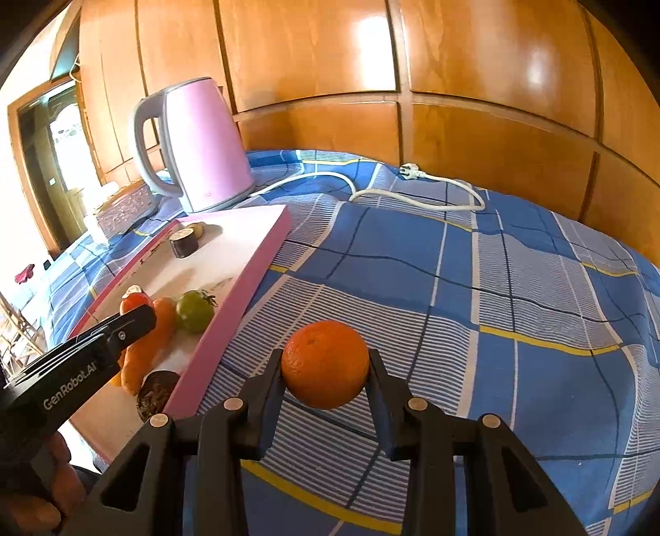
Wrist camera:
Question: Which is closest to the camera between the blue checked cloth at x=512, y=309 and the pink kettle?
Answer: blue checked cloth

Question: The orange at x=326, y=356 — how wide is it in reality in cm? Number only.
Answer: 3.6

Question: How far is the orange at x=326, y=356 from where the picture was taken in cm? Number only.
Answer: 9.6

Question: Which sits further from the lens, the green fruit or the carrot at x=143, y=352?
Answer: green fruit

